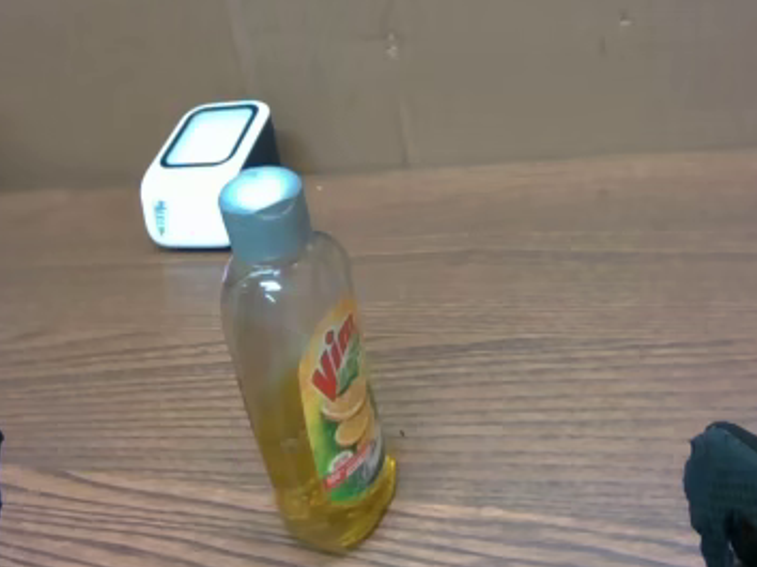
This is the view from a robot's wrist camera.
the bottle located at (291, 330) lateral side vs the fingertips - left
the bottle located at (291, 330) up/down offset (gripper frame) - down by 0.077 metres
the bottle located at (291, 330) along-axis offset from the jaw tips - 0.140 metres
